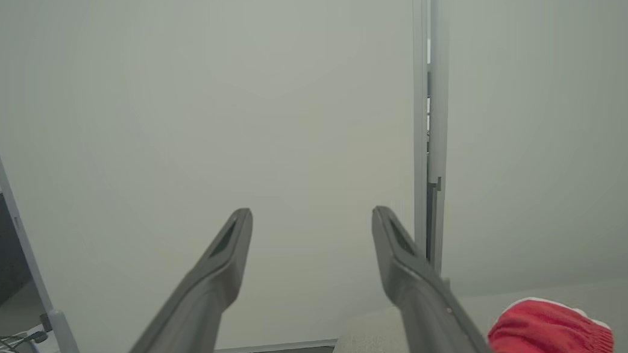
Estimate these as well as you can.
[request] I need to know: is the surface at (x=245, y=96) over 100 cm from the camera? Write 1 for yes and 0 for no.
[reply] 0
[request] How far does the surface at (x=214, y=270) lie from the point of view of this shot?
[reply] 8.1 cm
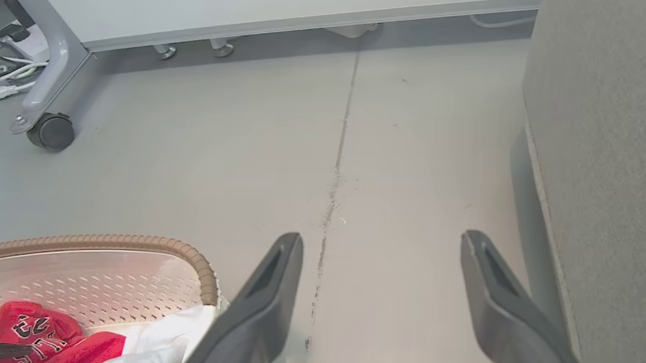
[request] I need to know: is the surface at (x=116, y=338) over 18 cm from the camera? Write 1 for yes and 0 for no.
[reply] 1
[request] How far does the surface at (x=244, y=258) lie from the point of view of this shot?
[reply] 47.3 cm
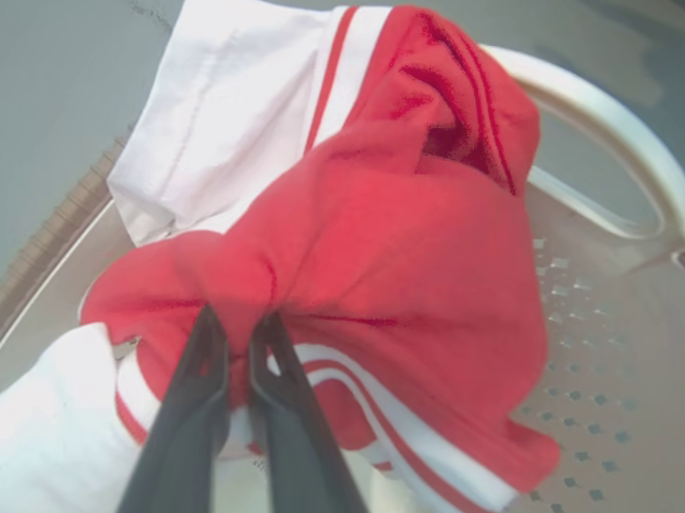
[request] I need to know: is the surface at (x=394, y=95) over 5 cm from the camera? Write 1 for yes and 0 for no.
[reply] 1
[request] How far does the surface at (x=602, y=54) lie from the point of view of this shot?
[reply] 35.6 cm
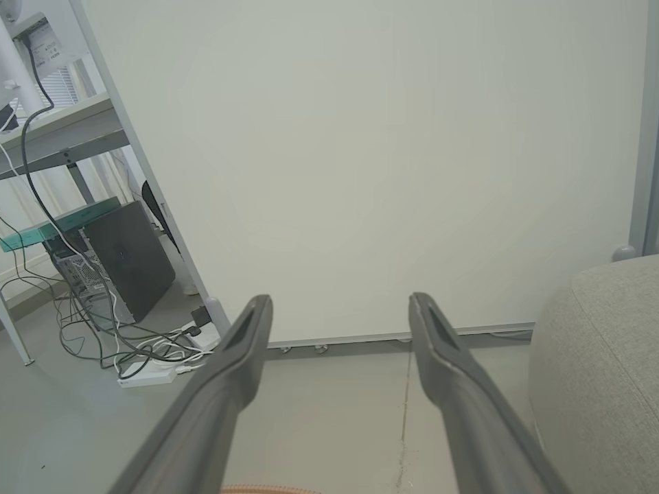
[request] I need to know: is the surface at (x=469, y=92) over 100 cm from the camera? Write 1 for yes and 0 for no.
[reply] 0
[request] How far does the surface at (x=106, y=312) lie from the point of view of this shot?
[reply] 137.5 cm
